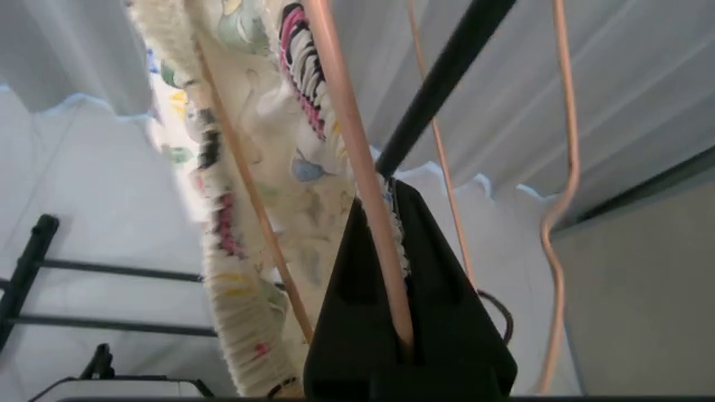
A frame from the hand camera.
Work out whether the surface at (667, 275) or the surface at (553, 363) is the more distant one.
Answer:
the surface at (553, 363)
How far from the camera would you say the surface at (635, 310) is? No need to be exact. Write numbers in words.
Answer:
one hundred six centimetres
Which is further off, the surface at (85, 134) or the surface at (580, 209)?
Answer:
the surface at (580, 209)
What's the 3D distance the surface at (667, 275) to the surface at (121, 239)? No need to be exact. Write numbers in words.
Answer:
one hundred fifty-five centimetres
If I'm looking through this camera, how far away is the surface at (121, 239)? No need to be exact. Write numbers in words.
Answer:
one hundred two centimetres
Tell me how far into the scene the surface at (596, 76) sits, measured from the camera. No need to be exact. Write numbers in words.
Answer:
ninety-five centimetres
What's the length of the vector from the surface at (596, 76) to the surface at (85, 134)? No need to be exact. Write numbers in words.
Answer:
one hundred fifty centimetres
